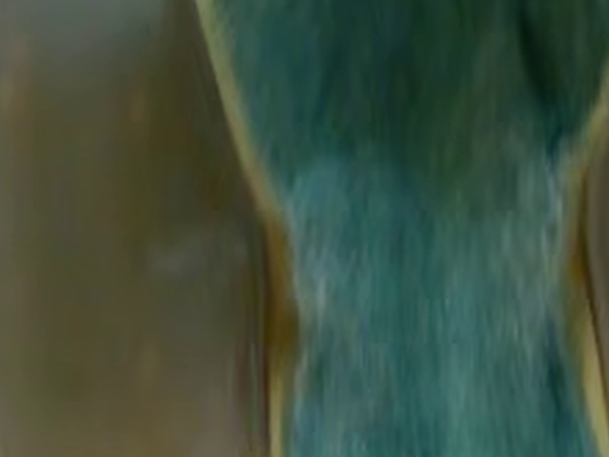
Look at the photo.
In this picture, how far from the camera is point (184,134)?
a) 133 mm b) 73 mm c) 243 mm
Answer:
a
Which has the larger depth value, point (137,292) or point (297,120)?
a) point (297,120) b) point (137,292)
Answer:
b
Work out how far point (23,120) is from the camera's viewpoint.
a) 134 mm b) 72 mm c) 39 mm d) 21 mm
Answer:
a
What depth would a depth sensor at the camera report for point (65,206)?
a) 284 mm b) 139 mm
Answer:
b
